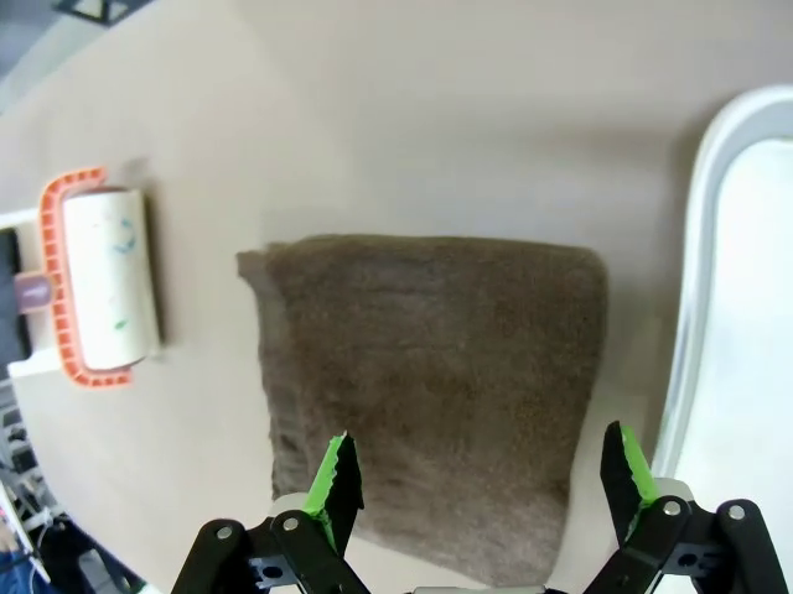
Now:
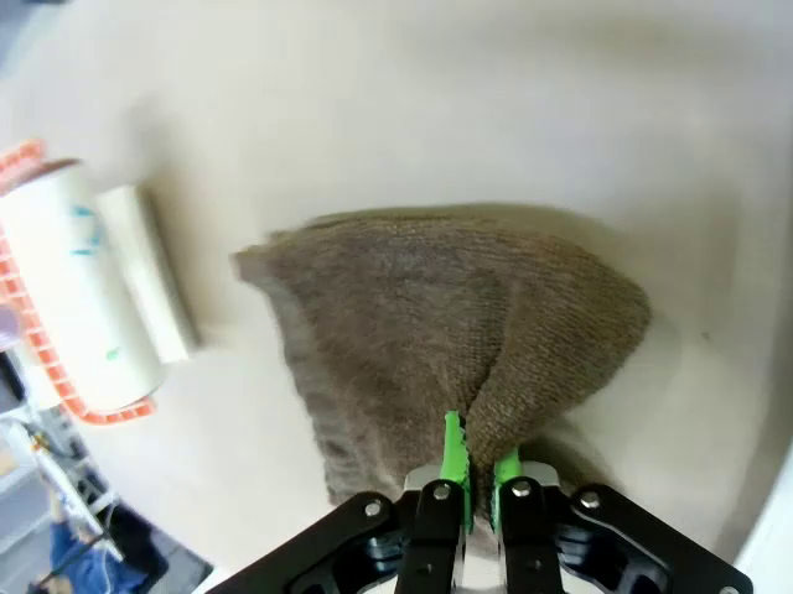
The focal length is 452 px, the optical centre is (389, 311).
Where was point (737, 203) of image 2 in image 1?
[605, 238]
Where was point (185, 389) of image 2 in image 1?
[143, 386]
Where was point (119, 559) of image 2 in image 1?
[47, 581]
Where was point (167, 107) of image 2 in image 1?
[175, 133]
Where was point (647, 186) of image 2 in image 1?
[531, 224]
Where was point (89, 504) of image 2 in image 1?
[23, 520]
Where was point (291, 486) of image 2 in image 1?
[227, 485]
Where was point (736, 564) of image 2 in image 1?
hidden
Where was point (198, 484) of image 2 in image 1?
[140, 486]
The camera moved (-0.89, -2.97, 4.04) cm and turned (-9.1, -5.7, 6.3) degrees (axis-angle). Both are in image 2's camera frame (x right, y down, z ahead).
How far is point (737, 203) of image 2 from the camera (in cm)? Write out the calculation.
Match in image 1: (605, 238)
Lens distortion: too large to triangulate
Depth by eye ≈ 10.0 cm
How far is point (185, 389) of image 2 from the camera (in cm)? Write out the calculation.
Match in image 1: (143, 386)
Lens distortion: too large to triangulate
Depth by eye ≈ 29.0 cm
